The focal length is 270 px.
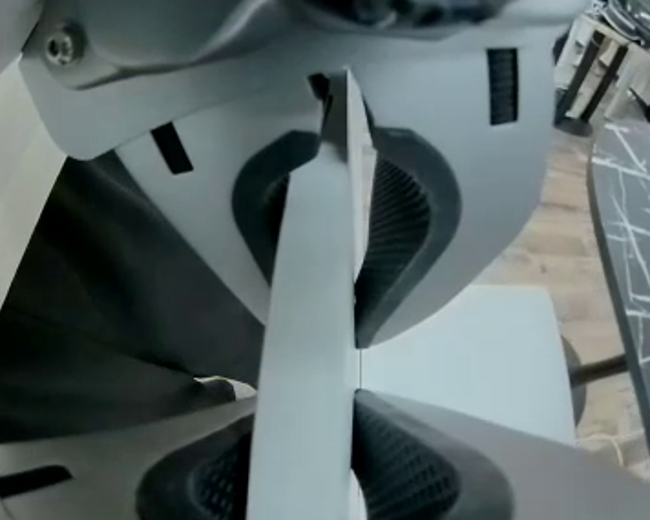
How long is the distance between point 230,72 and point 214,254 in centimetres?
6.7

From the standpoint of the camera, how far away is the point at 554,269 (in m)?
0.959

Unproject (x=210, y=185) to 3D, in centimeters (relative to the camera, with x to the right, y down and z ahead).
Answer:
(-4.0, -2.7, 9.2)

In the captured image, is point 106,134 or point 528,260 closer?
point 106,134

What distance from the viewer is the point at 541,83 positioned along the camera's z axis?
0.280 ft

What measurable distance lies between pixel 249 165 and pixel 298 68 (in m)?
0.039

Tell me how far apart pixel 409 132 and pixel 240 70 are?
0.064m

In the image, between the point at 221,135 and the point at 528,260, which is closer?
the point at 221,135

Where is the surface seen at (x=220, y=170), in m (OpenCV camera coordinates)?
(-0.037, -0.032, 0.092)

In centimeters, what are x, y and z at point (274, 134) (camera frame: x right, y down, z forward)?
(-1.7, -4.4, 9.0)

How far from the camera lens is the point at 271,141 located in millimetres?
91

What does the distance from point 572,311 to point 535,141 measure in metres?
1.218

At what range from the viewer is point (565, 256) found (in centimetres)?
98.7

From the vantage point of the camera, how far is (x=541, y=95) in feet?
0.282

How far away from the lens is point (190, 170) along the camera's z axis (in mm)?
91

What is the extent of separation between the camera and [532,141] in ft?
0.291

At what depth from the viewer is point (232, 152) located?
91mm

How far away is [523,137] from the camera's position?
0.290 ft

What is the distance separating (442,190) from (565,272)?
51.08 inches

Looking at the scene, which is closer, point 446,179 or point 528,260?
point 446,179

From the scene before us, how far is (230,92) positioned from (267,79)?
0.045 ft
